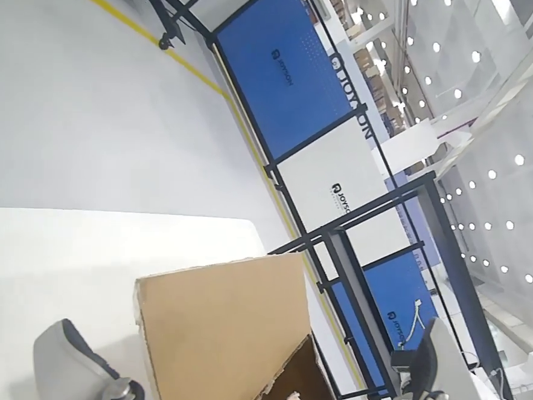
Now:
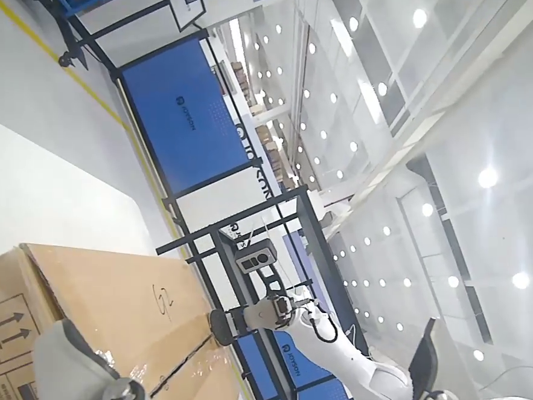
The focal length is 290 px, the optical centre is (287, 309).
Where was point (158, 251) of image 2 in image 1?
[271, 252]
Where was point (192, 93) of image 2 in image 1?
[284, 39]
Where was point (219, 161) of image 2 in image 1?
[316, 112]
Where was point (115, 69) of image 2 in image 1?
[210, 34]
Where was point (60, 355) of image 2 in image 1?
on the gripper
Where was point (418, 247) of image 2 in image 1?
out of view
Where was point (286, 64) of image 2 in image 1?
out of view
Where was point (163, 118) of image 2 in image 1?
[257, 75]
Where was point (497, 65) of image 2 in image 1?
out of view
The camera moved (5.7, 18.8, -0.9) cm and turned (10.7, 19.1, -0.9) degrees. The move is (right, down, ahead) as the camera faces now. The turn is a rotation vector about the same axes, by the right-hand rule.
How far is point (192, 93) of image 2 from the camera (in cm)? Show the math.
In image 1: (284, 39)
Lens distortion: too large to triangulate
Depth by eye ≈ 298.4 cm
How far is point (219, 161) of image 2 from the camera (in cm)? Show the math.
In image 1: (316, 112)
Lens distortion: too large to triangulate
Depth by eye ≈ 305.3 cm
